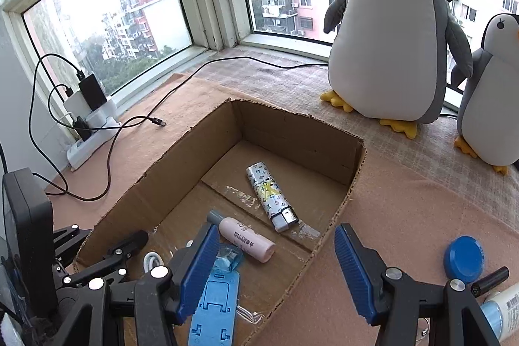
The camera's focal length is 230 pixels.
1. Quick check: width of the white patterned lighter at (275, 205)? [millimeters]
~22 mm
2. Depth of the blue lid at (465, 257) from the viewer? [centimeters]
~16 cm
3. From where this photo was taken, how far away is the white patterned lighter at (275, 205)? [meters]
~0.22 m
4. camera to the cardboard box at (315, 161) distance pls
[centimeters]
~24 cm
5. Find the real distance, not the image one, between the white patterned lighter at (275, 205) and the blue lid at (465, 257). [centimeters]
~20 cm
